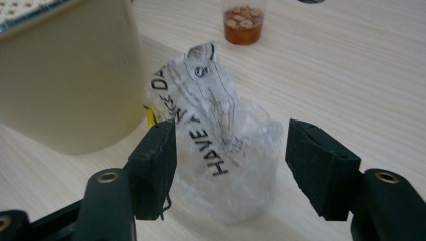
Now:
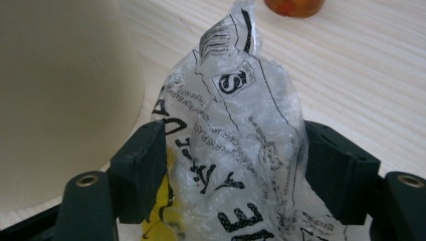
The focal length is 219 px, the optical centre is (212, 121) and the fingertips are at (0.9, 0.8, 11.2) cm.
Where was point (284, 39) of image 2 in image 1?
[235, 58]
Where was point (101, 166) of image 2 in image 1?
[125, 134]
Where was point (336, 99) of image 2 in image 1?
[263, 89]
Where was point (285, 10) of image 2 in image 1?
[236, 41]
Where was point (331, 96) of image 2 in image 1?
[260, 87]
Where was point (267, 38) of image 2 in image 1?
[225, 58]
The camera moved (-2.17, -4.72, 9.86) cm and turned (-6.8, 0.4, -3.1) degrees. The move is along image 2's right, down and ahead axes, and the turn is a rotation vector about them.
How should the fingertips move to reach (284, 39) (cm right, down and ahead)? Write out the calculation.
Same point in image 1: (235, 58)
Lens distortion: small
Corrected for the turn = (235, 58) rotated by (6.8, -0.4, 3.1) degrees = (239, 30)
Parallax in x = 239 - 284 = -45 px
Pixels from centre = 239 - 212 = 27 px
Depth = (focal length · move right - pixels from centre · move ahead) / parallax = (219 · (-2.17) - 27 · 9.86) / (-45) = (-475.23 - 266.22) / (-45) = -741.45 / (-45) = 16.5 cm
Right of the camera = (x - centre x) · depth / focal length = (284 - 212) · 16.5 / 219 = 5.4 cm
Down from the camera = (y - centre y) · depth / focal length = (39 - 121) · 16.5 / 219 = -6.2 cm
From the fingertips = (right, down, depth) - fingertips = (5.4, -6.2, 16.5) - (0.9, 0.8, 11.2) = (4.5, -7.0, 5.3) cm
Is that point where the fingertips would close? no
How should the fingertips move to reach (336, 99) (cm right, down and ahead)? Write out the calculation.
Same point in image 1: (263, 89)
Lens distortion: small
Corrected for the turn = (263, 89) rotated by (6.8, -0.4, 3.1) degrees = (265, 65)
Parallax in x = 265 - 336 = -71 px
Pixels from centre = 265 - 212 = 53 px
Depth = (focal length · move right - pixels from centre · move ahead) / parallax = (219 · (-2.17) - 53 · 9.86) / (-71) = (-475.23 - 522.58) / (-71) = -997.81 / (-71) = 14.1 cm
Right of the camera = (x - centre x) · depth / focal length = (336 - 212) · 14.1 / 219 = 8.0 cm
Down from the camera = (y - centre y) · depth / focal length = (99 - 121) · 14.1 / 219 = -1.4 cm
From the fingertips = (right, down, depth) - fingertips = (8.0, -1.4, 14.1) - (0.9, 0.8, 11.2) = (7.1, -2.2, 2.9) cm
Is that point where the fingertips would close? no
